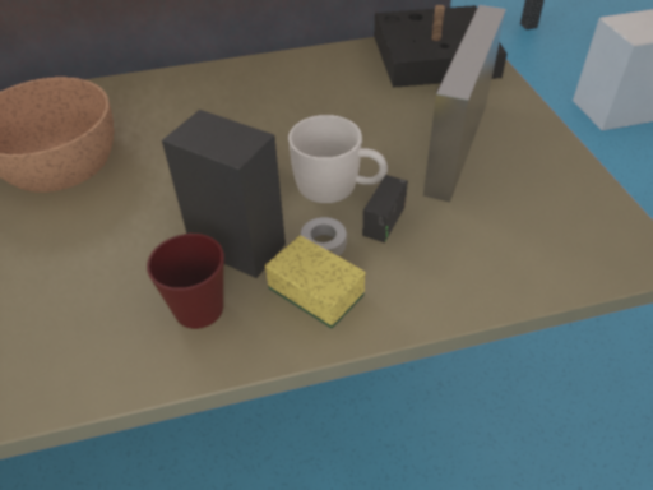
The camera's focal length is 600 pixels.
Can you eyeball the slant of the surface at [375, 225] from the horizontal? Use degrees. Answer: 90°
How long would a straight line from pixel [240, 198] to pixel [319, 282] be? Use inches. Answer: 4.9in
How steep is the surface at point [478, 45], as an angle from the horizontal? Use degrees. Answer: 0°
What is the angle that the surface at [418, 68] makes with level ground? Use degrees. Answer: 89°
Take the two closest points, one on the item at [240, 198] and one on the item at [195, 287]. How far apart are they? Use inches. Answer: 1.1in
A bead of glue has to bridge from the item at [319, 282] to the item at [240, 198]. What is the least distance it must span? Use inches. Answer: 0.8in
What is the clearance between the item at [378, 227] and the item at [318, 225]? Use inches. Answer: 0.9in
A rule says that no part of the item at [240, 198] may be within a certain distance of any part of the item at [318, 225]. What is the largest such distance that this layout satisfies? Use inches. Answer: 0.8in
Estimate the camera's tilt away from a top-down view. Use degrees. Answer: 43°
